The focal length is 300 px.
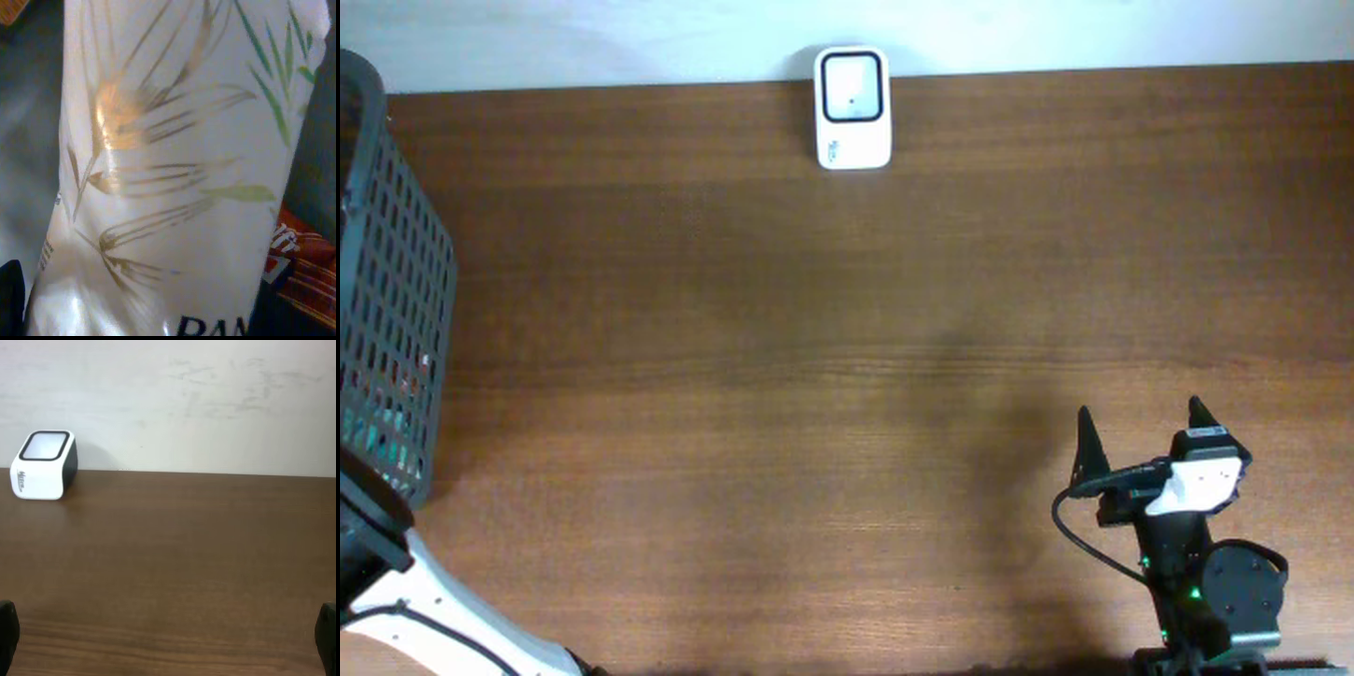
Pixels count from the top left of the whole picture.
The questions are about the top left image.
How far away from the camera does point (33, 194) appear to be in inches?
4.49

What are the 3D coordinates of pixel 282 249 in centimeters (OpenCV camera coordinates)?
(3.3, 2.4, 9.4)

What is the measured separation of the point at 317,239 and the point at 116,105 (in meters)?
0.08

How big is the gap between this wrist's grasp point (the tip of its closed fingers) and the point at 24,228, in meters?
0.05

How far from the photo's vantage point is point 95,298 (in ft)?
0.20

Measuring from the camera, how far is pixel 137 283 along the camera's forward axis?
58 mm

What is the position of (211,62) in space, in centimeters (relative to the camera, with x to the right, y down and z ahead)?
(0.7, -1.8, 5.5)

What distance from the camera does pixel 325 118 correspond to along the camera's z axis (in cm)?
9.5

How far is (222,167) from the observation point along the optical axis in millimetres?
58

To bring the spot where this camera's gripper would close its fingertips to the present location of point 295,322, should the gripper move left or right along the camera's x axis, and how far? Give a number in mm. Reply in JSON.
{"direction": "right", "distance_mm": 41}

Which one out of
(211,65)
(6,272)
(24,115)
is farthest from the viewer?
(24,115)

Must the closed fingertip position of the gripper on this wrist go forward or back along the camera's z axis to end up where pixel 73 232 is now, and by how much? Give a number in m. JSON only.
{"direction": "back", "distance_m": 0.032}

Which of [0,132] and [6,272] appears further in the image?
[0,132]

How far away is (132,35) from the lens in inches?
2.02

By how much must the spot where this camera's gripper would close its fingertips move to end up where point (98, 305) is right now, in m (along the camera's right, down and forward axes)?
(0.001, -0.006, -0.033)

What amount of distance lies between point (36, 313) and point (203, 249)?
0.150 feet

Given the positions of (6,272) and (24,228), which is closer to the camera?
(6,272)

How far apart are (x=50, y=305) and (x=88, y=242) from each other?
22mm

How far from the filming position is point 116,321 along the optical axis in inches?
2.34

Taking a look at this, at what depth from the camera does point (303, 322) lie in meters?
0.07

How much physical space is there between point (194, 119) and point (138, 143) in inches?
0.42

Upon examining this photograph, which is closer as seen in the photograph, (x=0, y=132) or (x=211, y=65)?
(x=211, y=65)

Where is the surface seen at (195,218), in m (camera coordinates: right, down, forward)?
(0.005, 0.009, 0.057)

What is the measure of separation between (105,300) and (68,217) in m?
0.02

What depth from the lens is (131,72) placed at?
0.173 ft

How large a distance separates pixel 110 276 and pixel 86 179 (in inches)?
0.79

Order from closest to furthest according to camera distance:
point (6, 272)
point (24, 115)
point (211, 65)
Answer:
point (211, 65) < point (6, 272) < point (24, 115)
